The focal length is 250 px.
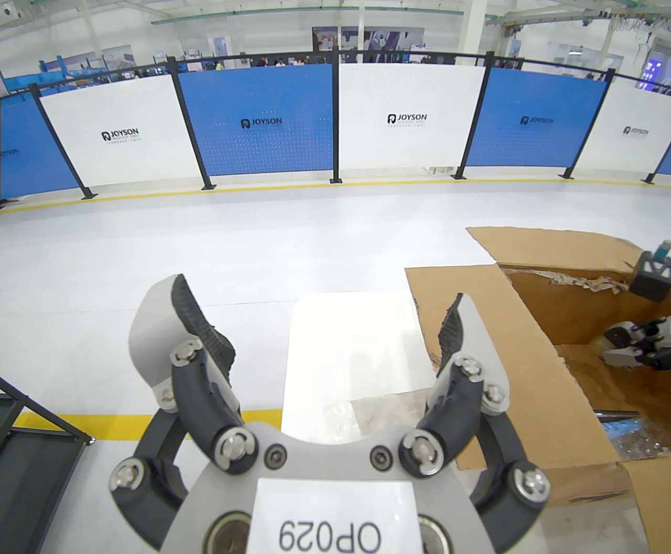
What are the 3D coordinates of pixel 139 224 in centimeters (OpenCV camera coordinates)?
(-161.6, -50.9, 210.4)

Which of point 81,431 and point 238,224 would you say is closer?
point 81,431

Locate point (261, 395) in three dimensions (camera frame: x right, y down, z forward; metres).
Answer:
(-0.265, 0.458, 1.019)

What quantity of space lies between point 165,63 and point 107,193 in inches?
60.47

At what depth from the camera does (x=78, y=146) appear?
2.364 meters

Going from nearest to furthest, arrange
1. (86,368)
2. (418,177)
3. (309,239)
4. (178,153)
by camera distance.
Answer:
(86,368) → (309,239) → (178,153) → (418,177)

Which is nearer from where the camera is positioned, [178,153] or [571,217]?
[571,217]

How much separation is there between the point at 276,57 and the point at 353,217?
5.333ft

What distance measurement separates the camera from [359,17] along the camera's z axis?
14.604 feet

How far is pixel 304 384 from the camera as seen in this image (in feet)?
1.215

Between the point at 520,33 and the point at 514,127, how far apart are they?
4.253 m

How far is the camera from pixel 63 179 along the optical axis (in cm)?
254.6

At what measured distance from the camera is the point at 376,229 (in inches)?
77.98

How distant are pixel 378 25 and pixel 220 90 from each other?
4527 millimetres

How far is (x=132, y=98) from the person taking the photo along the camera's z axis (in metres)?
2.183

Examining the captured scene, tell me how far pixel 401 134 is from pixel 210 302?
249.4 cm

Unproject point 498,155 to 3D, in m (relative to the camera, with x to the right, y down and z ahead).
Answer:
(1.966, -1.460, 2.750)

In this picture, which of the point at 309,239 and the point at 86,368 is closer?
the point at 86,368

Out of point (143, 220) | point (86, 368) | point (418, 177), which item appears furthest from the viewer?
point (418, 177)

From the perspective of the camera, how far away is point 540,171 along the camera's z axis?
2.964m

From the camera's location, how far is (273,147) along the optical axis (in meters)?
2.570

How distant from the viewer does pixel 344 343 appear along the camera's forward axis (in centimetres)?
42.4

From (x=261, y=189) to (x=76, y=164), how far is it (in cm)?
200.8
